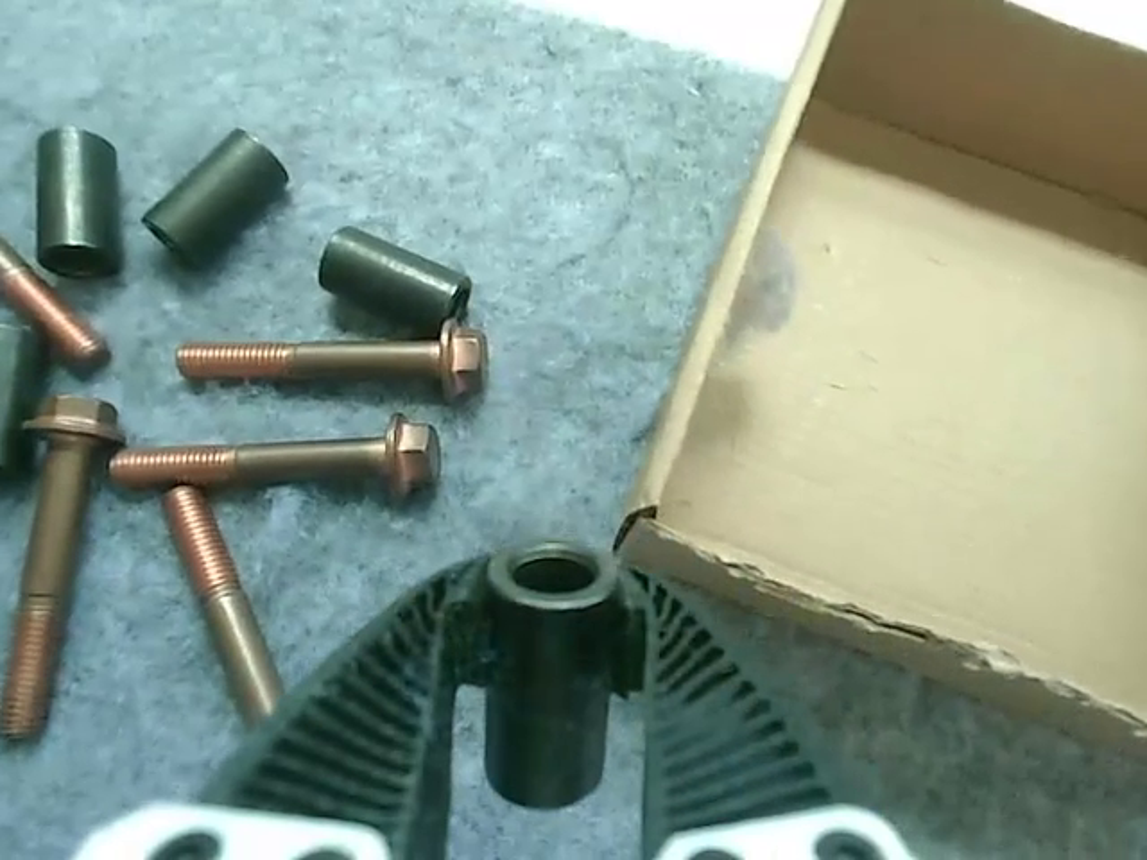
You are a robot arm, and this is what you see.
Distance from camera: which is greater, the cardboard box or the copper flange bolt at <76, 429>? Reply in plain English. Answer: The cardboard box is the more distant one.
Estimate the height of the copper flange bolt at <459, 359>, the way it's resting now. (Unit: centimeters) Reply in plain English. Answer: Its top is 1.5 cm up.
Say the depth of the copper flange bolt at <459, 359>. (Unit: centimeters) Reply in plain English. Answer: 19.1 cm.
